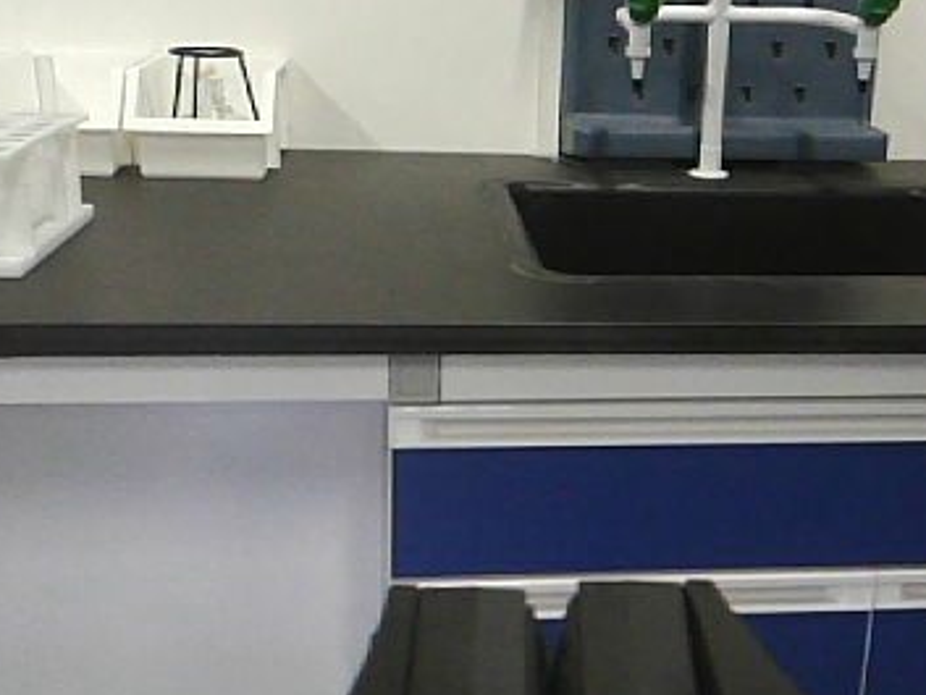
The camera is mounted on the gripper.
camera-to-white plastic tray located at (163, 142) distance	1400 millimeters
